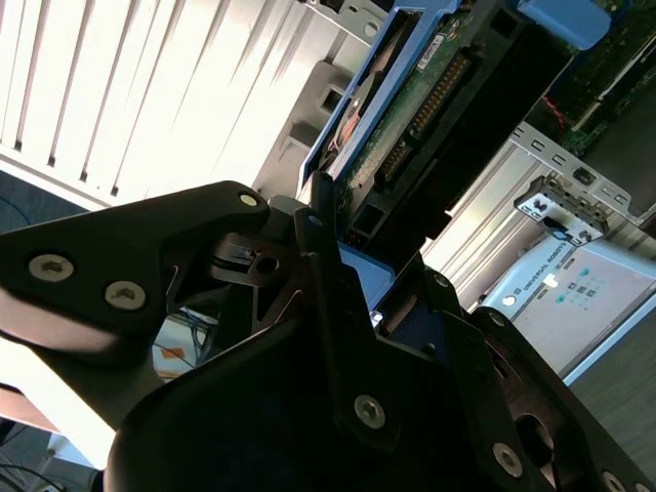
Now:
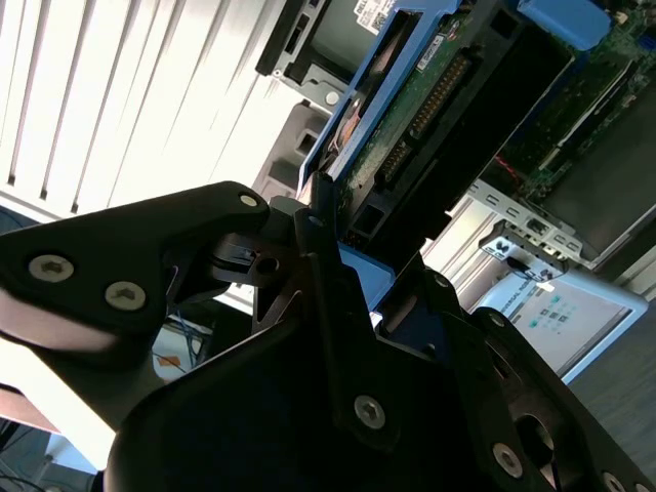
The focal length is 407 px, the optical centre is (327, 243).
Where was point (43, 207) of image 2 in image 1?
[51, 175]
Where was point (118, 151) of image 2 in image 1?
[130, 113]
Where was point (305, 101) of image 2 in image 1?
[329, 58]
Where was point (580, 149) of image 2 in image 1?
[616, 108]
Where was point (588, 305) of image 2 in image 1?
[618, 279]
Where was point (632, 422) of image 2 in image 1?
[641, 416]
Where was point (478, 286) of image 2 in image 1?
[502, 260]
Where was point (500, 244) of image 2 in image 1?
[538, 202]
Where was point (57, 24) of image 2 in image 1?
out of view
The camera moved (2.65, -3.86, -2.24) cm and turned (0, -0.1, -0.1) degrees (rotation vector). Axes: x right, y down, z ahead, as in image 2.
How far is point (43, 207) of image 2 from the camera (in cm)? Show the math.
Same point in image 1: (51, 175)
Lens distortion: small
Without the rotation = (51, 175) rotated by (0, 0.1, 0.1) degrees = (52, 175)
Parallax in y = 175 - 207 = -32 px
Pixels from centre = 175 - 243 = -68 px
Depth = (focal length * move down - pixels from centre * move ahead) / parallax = (407 * (-3.86) - (-68) * (-2.24)) / (-32) = (-1571.02 - 152.32) / (-32) = -1723.34 / (-32) = 53.9 cm
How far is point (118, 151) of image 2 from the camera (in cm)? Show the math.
Same point in image 1: (130, 113)
Lens distortion: small
Without the rotation = (130, 113) rotated by (0, 0.1, 0.1) degrees = (131, 113)
Parallax in y = 113 - 151 = -38 px
Pixels from centre = 113 - 243 = -130 px
Depth = (focal length * move down - pixels from centre * move ahead) / parallax = (407 * (-3.86) - (-130) * (-2.24)) / (-38) = (-1571.02 - 291.2) / (-38) = -1862.22 / (-38) = 49.0 cm
